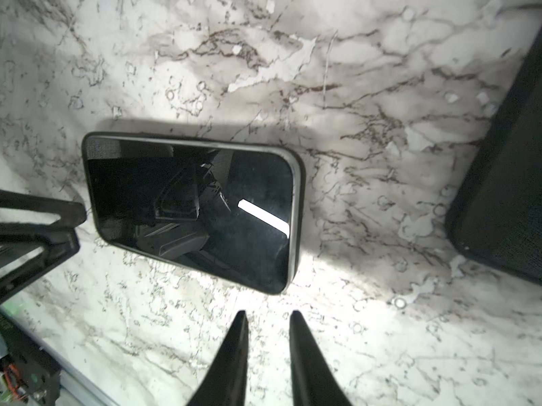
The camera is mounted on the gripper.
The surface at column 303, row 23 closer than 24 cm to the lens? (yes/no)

Yes

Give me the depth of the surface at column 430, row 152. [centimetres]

Roughly 9.7 cm.

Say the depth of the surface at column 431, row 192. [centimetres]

Somewhere near 10.0 cm.

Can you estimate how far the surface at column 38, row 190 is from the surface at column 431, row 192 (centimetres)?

About 29.0 cm, straight-line.

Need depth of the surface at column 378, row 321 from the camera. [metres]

It's 0.121 m away.

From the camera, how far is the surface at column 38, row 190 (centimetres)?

The camera is 19.7 cm from the surface at column 38, row 190.

